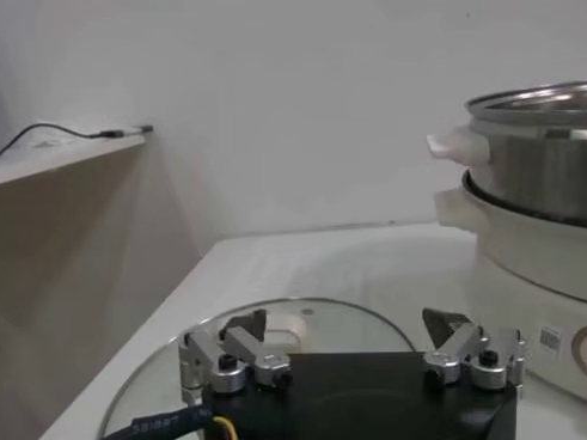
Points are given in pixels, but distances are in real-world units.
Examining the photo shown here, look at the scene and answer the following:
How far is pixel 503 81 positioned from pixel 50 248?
2.944 feet

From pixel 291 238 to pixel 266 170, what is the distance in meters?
0.13

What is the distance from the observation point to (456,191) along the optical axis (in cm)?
36.4

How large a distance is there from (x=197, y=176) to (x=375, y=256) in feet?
1.17

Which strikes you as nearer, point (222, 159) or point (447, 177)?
point (447, 177)

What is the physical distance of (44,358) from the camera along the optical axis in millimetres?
938

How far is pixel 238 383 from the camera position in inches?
6.26

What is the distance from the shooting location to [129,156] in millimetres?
739

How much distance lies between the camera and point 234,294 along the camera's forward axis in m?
0.54

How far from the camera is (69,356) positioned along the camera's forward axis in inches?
36.40

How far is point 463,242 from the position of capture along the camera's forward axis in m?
0.58

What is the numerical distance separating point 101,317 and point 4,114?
0.43 m

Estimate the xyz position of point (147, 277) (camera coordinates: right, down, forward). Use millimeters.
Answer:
(-294, 118, 820)

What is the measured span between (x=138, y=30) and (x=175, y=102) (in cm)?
12.3

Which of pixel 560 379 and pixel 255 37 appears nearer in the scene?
pixel 560 379

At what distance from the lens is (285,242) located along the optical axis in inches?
27.02

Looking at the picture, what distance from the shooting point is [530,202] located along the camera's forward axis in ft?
0.86

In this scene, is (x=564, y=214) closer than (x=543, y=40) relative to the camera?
Yes

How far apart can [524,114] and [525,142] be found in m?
0.02

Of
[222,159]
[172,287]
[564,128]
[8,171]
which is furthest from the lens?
[172,287]

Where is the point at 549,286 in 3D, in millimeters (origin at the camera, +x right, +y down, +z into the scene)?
(187, 48, 271)

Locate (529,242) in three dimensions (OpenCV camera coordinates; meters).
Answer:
(0.172, 0.016, 0.272)

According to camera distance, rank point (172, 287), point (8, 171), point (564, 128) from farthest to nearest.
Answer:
point (172, 287)
point (8, 171)
point (564, 128)
